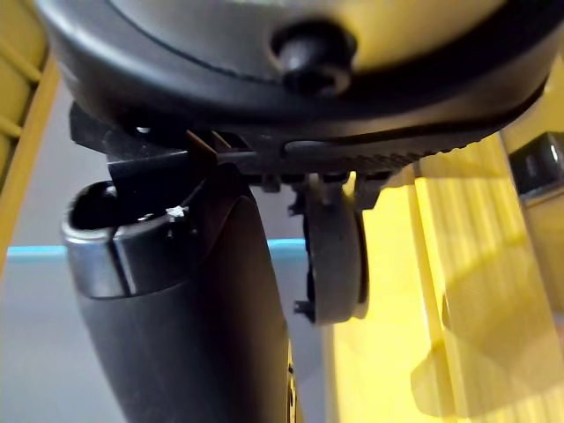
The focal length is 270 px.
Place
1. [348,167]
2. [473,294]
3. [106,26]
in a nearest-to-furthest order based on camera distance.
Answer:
[106,26] < [348,167] < [473,294]

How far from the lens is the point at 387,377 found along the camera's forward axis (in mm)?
118

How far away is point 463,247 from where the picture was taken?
10.3 cm

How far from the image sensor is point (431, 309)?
0.341 feet

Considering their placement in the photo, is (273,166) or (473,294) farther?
(473,294)

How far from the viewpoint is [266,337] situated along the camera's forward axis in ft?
0.22

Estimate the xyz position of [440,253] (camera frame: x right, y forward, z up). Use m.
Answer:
(0.059, 0.103, -0.015)

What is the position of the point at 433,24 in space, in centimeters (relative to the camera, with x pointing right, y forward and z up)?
(2.4, 4.3, 3.1)

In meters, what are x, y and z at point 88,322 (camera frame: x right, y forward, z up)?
(-0.037, 0.049, -0.020)

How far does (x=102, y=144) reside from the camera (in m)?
0.06

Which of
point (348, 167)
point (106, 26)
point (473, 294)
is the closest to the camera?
point (106, 26)

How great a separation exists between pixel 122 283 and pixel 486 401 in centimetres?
11.8

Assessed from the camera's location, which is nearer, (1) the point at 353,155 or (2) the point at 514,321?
(1) the point at 353,155

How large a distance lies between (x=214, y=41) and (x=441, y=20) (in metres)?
0.04

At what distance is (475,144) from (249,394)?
129 millimetres

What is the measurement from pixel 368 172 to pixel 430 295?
6.1 cm

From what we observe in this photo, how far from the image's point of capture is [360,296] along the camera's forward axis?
0.430 feet

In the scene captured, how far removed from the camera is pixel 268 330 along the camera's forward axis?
0.07m

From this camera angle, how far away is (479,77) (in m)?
0.05

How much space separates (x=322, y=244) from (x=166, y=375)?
84mm

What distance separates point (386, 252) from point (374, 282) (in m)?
0.02

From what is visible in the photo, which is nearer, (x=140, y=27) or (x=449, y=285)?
(x=140, y=27)

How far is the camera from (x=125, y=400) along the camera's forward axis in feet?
0.17
